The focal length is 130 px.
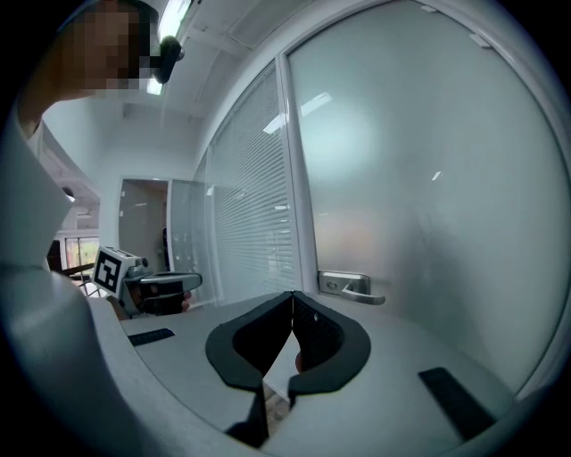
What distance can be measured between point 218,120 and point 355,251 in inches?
67.42

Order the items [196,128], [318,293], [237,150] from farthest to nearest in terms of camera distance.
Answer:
[196,128], [237,150], [318,293]

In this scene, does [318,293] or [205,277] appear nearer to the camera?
[318,293]

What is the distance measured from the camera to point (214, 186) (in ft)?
3.68

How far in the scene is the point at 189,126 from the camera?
1.90 m

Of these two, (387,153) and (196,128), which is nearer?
(387,153)

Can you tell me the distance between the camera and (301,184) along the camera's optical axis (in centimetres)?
45.9

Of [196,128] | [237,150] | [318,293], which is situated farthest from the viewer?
[196,128]

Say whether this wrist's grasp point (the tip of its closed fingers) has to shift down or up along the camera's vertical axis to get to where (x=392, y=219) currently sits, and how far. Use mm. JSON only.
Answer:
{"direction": "up", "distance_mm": 71}

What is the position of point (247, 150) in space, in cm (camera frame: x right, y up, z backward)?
(-23.9, 44.9, -72.3)

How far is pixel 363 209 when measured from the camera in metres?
0.36

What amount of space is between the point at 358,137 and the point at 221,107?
1.59 metres

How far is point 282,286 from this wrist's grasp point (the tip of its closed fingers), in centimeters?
49.7

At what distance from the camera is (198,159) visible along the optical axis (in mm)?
1688

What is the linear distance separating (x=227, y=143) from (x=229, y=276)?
106.2 cm

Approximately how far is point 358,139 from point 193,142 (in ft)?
9.50

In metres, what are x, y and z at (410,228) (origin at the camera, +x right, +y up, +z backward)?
(0.314, -0.005, -0.275)

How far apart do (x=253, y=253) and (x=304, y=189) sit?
438mm

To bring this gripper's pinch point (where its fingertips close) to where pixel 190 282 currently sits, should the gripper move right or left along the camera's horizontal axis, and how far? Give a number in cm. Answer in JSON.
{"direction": "left", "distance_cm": 16.7}

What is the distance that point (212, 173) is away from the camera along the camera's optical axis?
1176mm

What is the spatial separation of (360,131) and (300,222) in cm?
35.8

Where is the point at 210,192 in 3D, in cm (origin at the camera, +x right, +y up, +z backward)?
(-77.6, 33.6, -121.8)

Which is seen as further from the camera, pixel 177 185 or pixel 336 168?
pixel 177 185

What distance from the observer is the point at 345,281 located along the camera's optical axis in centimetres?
39.2

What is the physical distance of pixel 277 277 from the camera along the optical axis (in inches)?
22.71

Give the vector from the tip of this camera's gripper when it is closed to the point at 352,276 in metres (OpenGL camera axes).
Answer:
(0.208, -0.103, -0.274)

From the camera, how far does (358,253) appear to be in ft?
1.23
